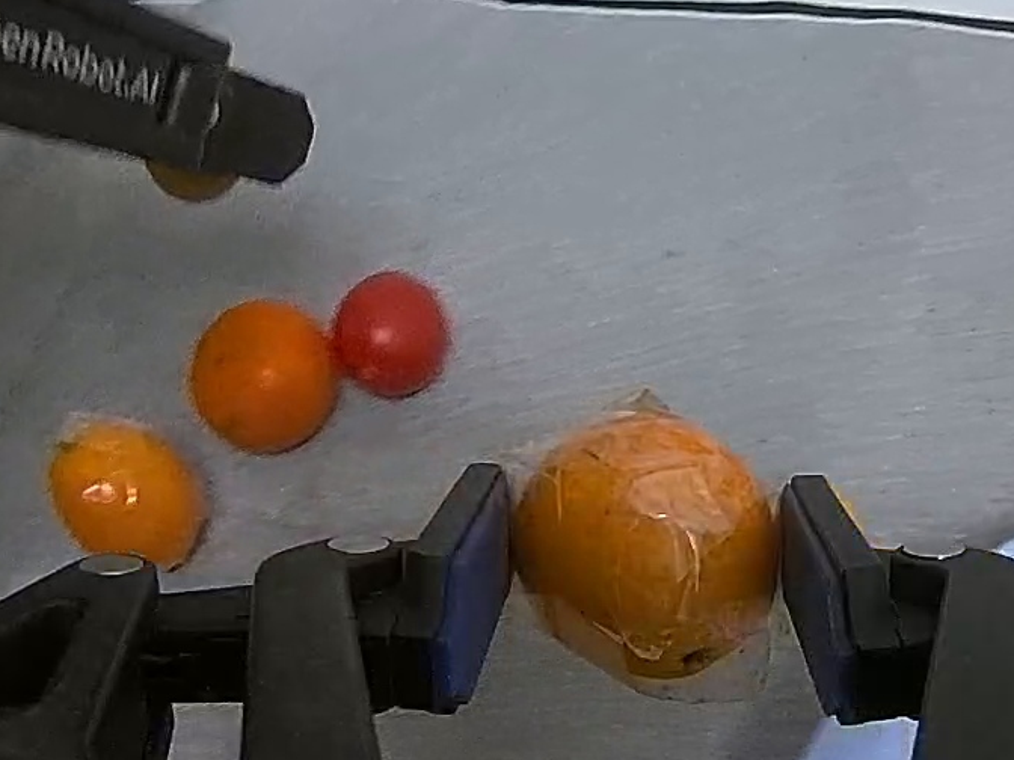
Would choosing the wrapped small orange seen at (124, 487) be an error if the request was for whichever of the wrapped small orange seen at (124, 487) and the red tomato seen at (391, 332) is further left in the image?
No.
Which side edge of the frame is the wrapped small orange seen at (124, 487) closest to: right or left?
Left.
